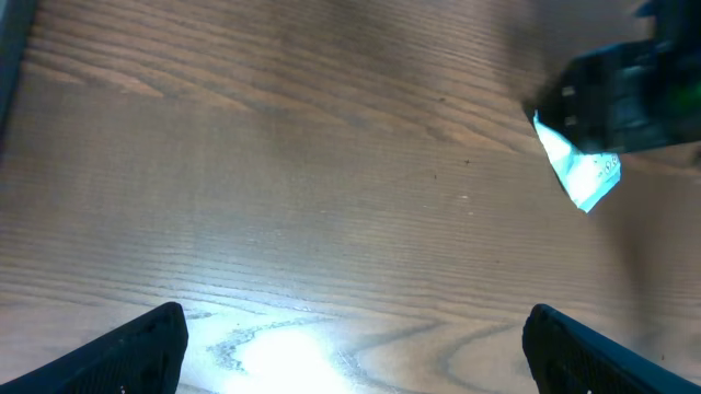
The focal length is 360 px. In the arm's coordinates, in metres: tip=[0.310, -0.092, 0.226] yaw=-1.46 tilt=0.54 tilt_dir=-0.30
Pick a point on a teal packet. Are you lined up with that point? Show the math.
Teal packet: at (587, 173)
Going straight down, the gripper lands at: (291, 242)
Offset right in the picture ≈ 0.312 m
Offset up in the picture ≈ 0.072 m
Picture right, in the arm's axes = (cos(yaw), sin(yaw)) = (cos(-1.46), sin(-1.46)) = (0.111, -0.994)
Picture up, in the arm's axes = (-sin(yaw), cos(yaw)) = (0.994, 0.111)
Move = offset right * picture right + offset up * picture up = 0.312 * (0.111, -0.994) + 0.072 * (0.994, 0.111) = (0.106, -0.302) m
Goal = tip + move = (0.310, -0.092) + (0.106, -0.302) = (0.416, -0.394) m
Length of the move = sqrt(0.106^2 + (-0.302)^2) = 0.320 m
Lined up (within 0.02 m)? 0.320 >= 0.02, so no
